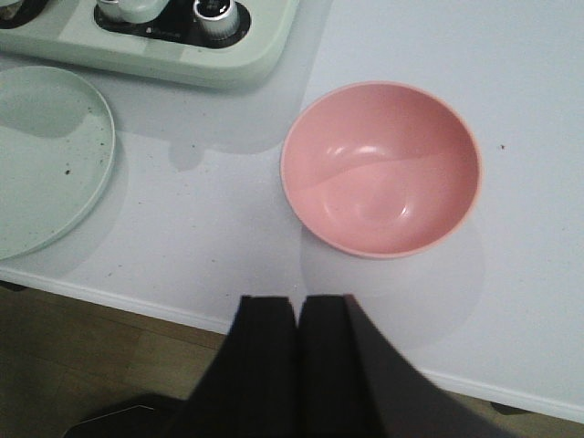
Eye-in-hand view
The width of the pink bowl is 13.6 centimetres.
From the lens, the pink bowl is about 35.8 centimetres away.
